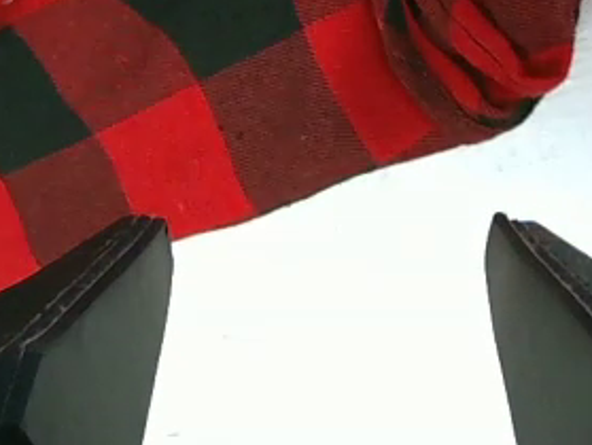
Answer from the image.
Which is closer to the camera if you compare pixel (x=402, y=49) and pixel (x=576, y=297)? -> Pixel (x=576, y=297).
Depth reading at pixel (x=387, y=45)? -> 198 millimetres.
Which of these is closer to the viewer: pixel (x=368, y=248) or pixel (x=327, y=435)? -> Pixel (x=368, y=248).
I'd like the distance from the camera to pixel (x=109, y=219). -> 254 millimetres.
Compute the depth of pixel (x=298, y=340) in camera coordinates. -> 275 millimetres.
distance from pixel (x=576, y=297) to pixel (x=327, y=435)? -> 206 millimetres.
